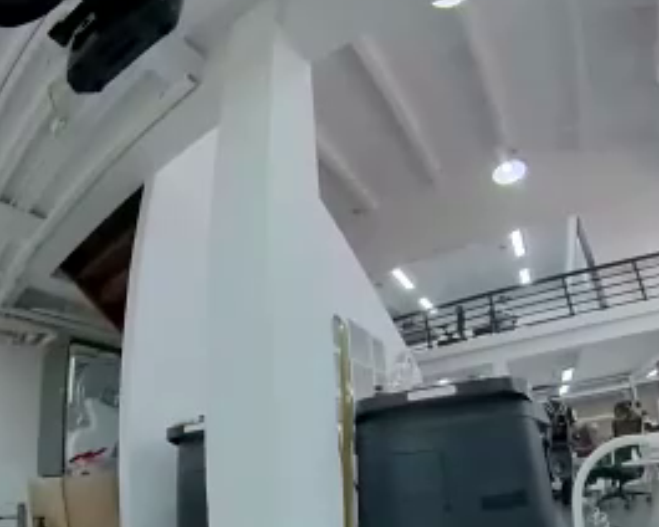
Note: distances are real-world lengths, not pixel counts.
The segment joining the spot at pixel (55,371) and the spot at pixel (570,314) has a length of 6.17 meters.
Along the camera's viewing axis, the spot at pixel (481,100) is 5.14 meters out.
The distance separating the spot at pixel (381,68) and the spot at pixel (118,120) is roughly 3.78 meters.
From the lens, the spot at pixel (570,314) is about 5.06 meters away.
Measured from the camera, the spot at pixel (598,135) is 5.15 meters away.
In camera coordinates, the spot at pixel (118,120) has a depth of 1.97 meters.
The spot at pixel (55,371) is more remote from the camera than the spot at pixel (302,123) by 0.84 meters.
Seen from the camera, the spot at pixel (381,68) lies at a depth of 4.86 meters.
